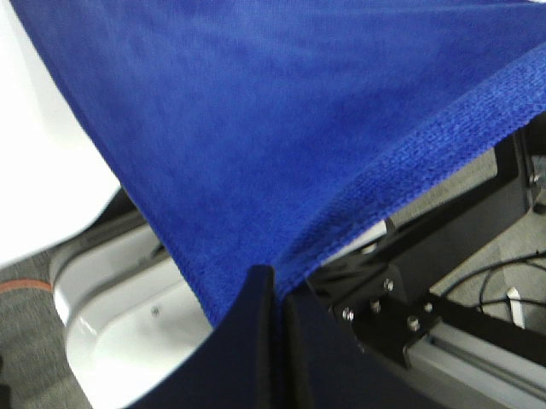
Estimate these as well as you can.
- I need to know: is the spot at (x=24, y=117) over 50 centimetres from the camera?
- no
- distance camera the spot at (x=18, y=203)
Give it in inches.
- Around 10.7 inches.
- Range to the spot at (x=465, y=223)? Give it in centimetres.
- The camera is 49.6 centimetres from the spot at (x=465, y=223).
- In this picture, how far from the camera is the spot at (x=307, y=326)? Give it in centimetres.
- About 8.4 centimetres.
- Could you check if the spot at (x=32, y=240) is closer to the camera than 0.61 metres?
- yes
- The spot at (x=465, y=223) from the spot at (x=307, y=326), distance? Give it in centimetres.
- It's about 46.8 centimetres.
